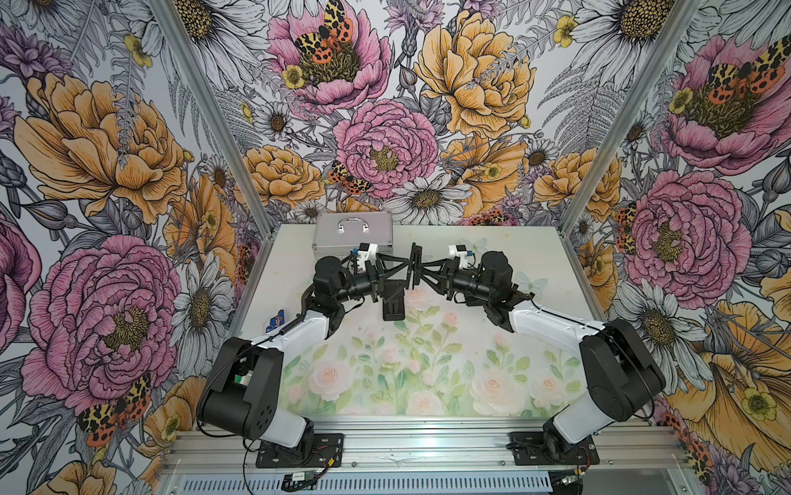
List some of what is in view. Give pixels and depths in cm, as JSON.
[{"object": "aluminium front rail", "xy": [242, 452], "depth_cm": 72.4}]
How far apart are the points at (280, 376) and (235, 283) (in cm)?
69.6
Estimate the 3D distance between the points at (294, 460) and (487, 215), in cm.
100.5
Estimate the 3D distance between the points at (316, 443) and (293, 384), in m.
0.173
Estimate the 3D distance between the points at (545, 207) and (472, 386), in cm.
74.9
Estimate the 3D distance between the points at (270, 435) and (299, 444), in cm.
13.1
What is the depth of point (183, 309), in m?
0.805
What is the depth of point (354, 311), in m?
0.771
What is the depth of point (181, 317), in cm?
79.5
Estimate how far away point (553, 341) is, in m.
0.570
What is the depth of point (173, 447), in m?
0.762
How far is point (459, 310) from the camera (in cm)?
101.0
